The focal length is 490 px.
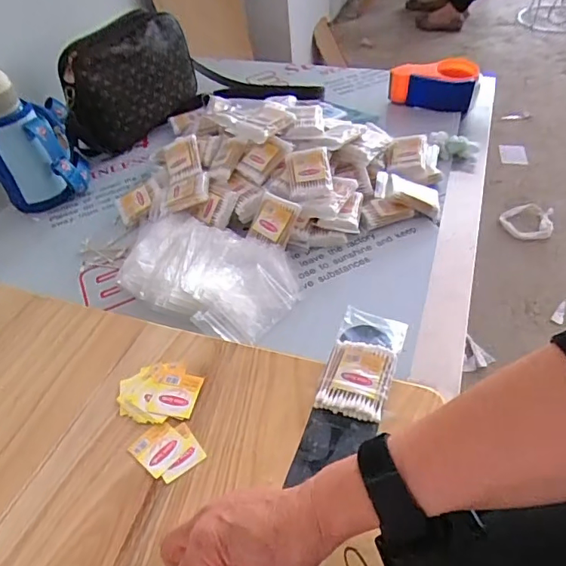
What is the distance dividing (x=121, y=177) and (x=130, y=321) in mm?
383

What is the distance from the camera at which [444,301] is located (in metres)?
0.60

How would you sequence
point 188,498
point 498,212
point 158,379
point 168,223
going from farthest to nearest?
point 498,212 → point 168,223 → point 158,379 → point 188,498

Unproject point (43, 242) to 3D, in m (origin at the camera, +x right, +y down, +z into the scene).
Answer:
(-0.371, -0.063, 0.753)

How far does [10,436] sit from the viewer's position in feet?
1.47

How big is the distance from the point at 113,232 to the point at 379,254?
39.5cm

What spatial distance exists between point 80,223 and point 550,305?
1042 millimetres

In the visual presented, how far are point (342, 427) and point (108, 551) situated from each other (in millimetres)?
210

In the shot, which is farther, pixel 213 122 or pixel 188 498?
pixel 213 122

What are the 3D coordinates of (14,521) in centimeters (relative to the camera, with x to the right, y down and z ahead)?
(-22.1, 19.6, 40.0)

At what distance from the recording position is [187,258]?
0.62 m

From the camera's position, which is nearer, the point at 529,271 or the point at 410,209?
the point at 410,209

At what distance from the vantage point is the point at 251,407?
45.3 centimetres

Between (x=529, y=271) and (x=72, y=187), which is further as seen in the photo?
(x=529, y=271)

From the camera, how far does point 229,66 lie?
113.8 cm

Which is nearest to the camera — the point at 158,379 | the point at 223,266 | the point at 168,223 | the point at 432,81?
the point at 158,379

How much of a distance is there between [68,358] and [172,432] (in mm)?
153

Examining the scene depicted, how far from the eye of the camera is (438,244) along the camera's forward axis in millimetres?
667

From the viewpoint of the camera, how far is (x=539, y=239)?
131.6cm

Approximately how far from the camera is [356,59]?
2.64m

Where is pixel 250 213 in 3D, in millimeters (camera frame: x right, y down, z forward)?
(-45, -96, 677)

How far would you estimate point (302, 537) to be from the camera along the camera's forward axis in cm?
29.7

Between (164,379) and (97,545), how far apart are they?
149 mm
